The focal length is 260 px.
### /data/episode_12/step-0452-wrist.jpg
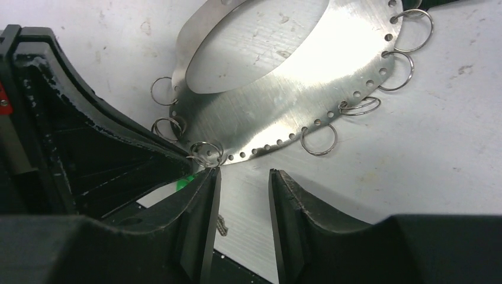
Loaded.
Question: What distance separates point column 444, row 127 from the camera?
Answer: 14.5 centimetres

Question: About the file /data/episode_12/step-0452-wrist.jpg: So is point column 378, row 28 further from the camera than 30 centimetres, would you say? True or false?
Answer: false

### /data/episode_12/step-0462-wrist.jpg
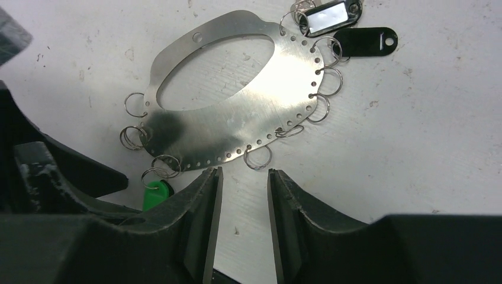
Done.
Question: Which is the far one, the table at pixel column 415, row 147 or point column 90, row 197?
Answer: the table at pixel column 415, row 147

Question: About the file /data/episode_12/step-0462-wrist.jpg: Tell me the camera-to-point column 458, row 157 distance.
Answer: 18.2 centimetres

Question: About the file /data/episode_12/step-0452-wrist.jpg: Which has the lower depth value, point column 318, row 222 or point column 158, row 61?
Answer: point column 318, row 222

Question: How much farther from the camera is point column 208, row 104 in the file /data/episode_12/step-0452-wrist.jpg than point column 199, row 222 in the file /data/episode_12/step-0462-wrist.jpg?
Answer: 10.4 centimetres

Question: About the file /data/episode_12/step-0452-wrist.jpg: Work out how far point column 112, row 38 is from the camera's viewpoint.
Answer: 22.7 centimetres

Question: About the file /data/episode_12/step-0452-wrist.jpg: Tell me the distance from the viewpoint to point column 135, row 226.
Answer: 6.6 centimetres

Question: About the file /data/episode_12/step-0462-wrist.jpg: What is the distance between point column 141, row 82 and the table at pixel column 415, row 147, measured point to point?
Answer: 24.0 centimetres

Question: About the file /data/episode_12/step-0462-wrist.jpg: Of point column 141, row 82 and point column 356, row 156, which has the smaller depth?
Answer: point column 356, row 156

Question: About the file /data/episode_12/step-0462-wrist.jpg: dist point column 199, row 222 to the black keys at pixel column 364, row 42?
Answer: 18.6 centimetres

